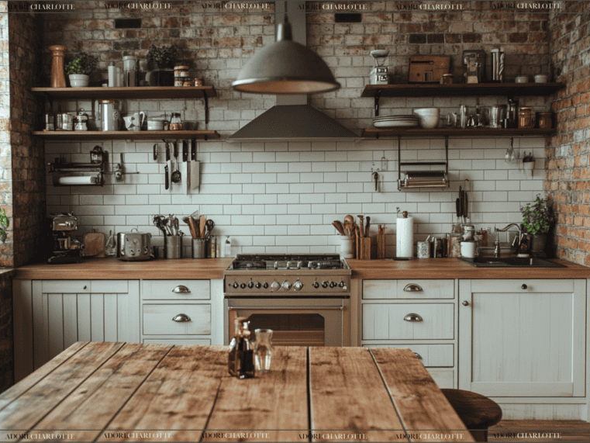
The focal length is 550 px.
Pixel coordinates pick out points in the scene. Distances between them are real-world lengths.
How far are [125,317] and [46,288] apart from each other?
65 centimetres

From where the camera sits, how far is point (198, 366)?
7.48ft

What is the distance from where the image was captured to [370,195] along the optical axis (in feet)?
16.2

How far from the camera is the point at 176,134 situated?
459 cm

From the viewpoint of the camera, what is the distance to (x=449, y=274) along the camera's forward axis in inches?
161

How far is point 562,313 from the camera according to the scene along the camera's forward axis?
4.09m

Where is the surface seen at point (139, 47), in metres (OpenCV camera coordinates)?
(-1.36, -1.52, 4.81)

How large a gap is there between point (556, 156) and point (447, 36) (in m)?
1.37

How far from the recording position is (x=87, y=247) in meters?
4.81

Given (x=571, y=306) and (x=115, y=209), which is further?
(x=115, y=209)

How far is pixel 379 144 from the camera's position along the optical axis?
4.89 metres

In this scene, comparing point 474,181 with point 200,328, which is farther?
point 474,181

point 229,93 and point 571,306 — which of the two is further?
point 229,93

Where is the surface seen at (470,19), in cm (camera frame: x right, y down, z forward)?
(151, -173, 478)

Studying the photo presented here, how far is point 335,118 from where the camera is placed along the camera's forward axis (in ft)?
16.0

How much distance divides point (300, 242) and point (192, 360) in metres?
2.65

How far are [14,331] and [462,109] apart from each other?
157 inches

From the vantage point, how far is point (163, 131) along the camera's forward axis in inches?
178

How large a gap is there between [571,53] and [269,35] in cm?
243

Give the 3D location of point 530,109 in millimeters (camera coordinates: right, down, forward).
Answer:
(1947, -923, 4625)

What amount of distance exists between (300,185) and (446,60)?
5.29 ft
